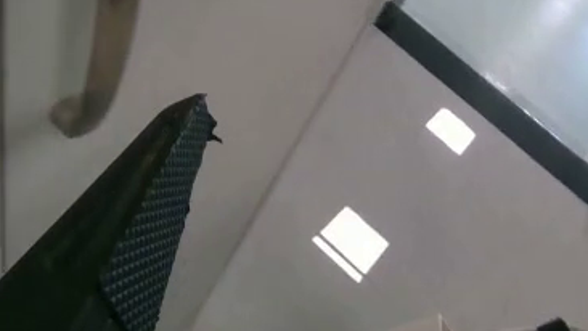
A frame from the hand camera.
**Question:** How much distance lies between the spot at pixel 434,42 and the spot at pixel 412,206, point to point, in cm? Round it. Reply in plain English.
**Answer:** Straight-line distance, the spot at pixel 434,42 to the spot at pixel 412,206: 78 cm.

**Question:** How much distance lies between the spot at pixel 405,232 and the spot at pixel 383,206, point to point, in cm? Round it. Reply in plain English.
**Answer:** Straight-line distance, the spot at pixel 405,232 to the spot at pixel 383,206: 9 cm.

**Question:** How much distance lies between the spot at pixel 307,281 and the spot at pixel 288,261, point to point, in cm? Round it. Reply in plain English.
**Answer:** Straight-line distance, the spot at pixel 307,281 to the spot at pixel 288,261: 6 cm.

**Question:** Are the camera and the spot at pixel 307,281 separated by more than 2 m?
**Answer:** No.

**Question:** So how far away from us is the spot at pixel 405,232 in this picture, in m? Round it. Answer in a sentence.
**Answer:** Looking through the camera, the spot at pixel 405,232 is about 1.29 m away.

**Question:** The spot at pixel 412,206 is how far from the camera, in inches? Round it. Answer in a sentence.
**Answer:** The estimated depth of the spot at pixel 412,206 from the camera is 53 in.

